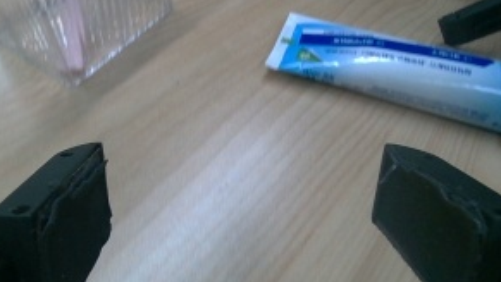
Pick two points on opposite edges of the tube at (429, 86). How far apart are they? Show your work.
Physical size ~ 3.7 cm
Edges: (423, 110), (440, 47)
Apparent size = sqrt((440 - 423)**2 + (110 - 47)**2) = 65 px
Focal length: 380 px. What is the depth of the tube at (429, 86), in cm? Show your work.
Depth = focal length * physical size / apparent size = 380 * 3.7 / 65 = 21.6 cm
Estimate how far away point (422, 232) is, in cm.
7.9
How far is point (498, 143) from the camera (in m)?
0.222
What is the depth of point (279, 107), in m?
0.223
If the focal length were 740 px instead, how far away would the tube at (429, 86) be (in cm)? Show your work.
Depth = focal length * physical size / apparent size = 740 * 3.7 / 65 = 42.1 cm
